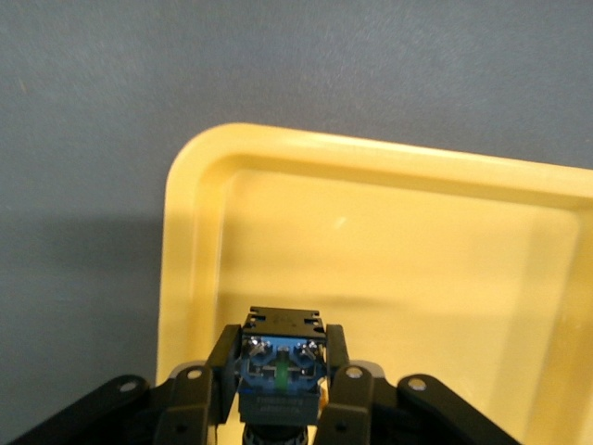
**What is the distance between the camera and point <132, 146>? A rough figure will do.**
20 centimeters

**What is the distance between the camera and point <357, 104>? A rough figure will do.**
20 centimeters

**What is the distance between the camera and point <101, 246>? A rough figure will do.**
21 centimeters

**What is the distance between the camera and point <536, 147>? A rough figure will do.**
21 centimeters

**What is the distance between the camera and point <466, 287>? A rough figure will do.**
22 centimeters

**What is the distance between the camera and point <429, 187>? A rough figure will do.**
21 centimeters

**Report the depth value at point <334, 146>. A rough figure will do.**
18 centimeters

